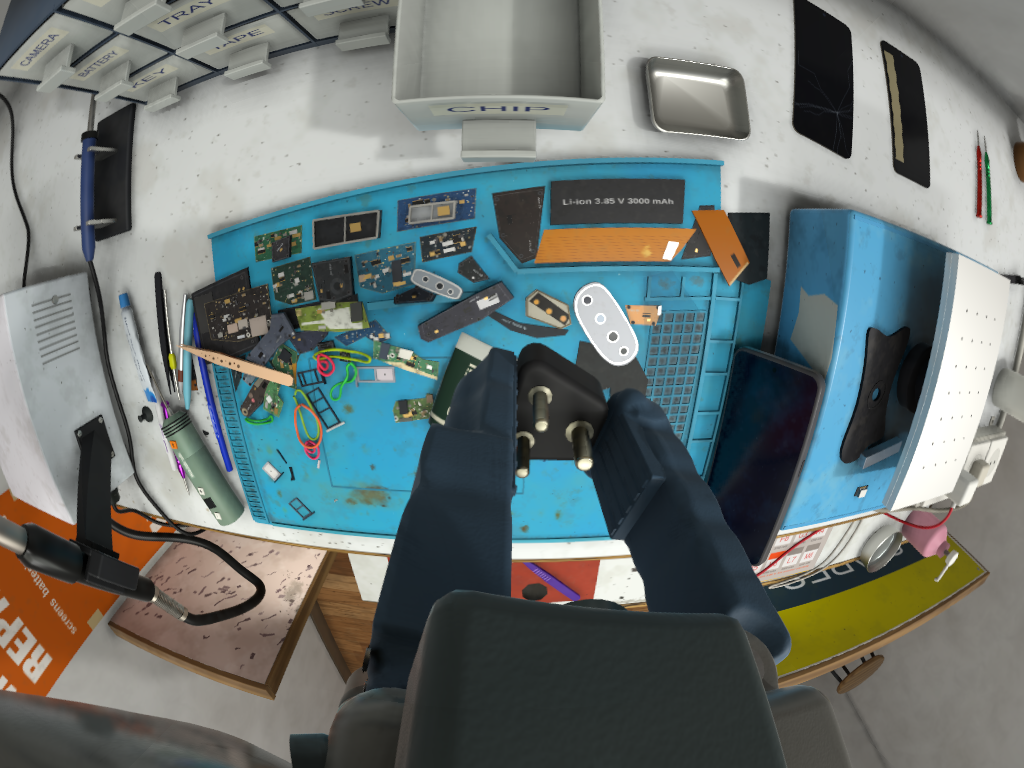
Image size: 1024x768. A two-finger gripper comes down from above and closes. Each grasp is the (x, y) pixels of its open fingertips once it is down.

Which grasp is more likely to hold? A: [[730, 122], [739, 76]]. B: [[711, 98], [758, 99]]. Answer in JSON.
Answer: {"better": "B", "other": "slips"}

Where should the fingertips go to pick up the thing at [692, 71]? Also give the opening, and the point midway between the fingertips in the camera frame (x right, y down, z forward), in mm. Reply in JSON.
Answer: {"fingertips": [[687, 54], [699, 147]], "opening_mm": 77, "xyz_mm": [133, -208, 232]}

